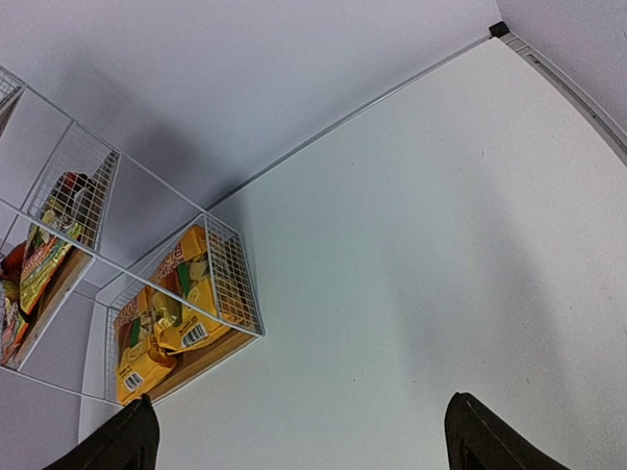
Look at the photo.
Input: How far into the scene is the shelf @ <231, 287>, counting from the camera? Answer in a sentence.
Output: In this image, the depth of the shelf @ <231, 287> is roughly 18.5 inches.
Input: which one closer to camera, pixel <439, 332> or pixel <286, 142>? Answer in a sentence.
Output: In the comparison between pixel <439, 332> and pixel <286, 142>, the closer to the camera is pixel <439, 332>.
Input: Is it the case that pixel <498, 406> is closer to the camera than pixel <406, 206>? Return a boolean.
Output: true
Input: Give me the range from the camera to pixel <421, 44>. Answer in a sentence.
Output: In camera coordinates, pixel <421, 44> has a depth of 19.8 inches.
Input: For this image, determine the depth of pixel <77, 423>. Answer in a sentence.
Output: Seen from the camera, pixel <77, 423> lies at a depth of 26.0 inches.
